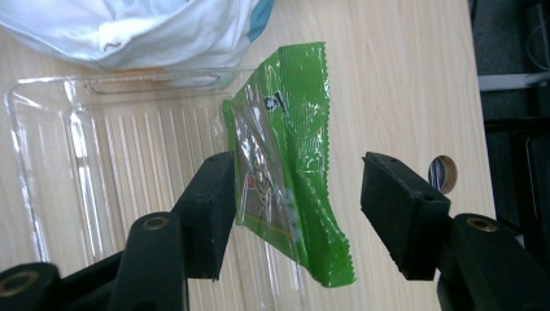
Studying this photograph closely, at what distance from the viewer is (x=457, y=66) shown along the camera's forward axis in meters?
0.361

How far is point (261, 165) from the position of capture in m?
0.157

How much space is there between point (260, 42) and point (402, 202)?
0.789 ft

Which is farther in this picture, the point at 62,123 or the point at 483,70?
the point at 483,70

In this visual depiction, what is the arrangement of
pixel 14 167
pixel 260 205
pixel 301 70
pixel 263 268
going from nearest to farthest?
pixel 301 70, pixel 260 205, pixel 14 167, pixel 263 268

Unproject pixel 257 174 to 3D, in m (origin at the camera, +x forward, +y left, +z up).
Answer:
(0.164, 0.010, -0.011)

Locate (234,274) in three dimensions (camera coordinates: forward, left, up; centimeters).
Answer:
(26.6, 3.8, -11.3)

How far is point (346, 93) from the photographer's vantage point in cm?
30.8

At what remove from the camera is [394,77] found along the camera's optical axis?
1.079ft

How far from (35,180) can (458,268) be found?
0.277 m

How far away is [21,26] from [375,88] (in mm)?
306

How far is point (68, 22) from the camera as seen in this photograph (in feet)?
0.615

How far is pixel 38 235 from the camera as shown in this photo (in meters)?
0.220

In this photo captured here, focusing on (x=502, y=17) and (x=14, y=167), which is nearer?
(x=14, y=167)

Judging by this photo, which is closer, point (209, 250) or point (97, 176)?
point (209, 250)

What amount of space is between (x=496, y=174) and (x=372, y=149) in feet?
3.960

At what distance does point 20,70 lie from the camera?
217 mm

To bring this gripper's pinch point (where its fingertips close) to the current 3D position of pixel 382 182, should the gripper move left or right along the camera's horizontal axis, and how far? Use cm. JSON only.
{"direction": "right", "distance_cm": 2.5}

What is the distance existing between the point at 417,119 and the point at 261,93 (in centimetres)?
26.5

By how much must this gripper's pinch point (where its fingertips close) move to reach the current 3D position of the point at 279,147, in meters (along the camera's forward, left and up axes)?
(0.026, 0.006, 0.011)

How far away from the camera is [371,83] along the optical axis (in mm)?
318

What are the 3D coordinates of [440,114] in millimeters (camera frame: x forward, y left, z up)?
(350, -207, 51)

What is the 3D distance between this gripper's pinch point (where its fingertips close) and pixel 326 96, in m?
0.042

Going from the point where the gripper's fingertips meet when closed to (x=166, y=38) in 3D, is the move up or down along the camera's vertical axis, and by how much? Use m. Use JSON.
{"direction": "up", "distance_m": 0.073}

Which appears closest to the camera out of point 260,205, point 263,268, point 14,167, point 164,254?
point 164,254

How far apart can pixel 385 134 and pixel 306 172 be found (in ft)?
0.739

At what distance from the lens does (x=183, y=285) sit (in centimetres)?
4.9
